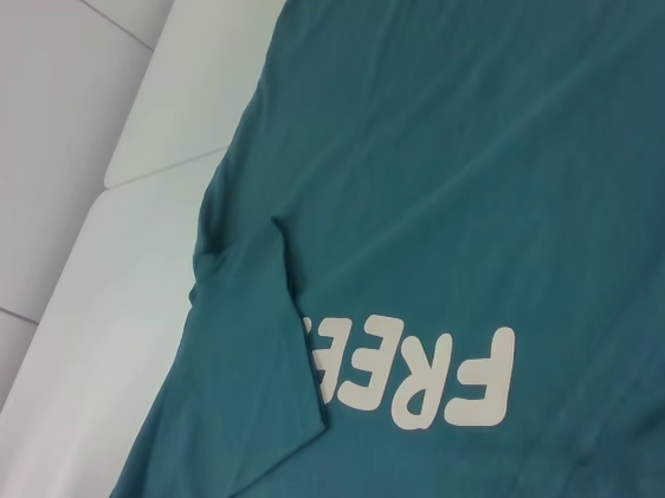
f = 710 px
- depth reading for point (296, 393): 41.9 centimeters
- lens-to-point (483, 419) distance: 31.6 centimeters
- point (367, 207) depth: 44.9 centimeters
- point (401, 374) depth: 36.4 centimeters
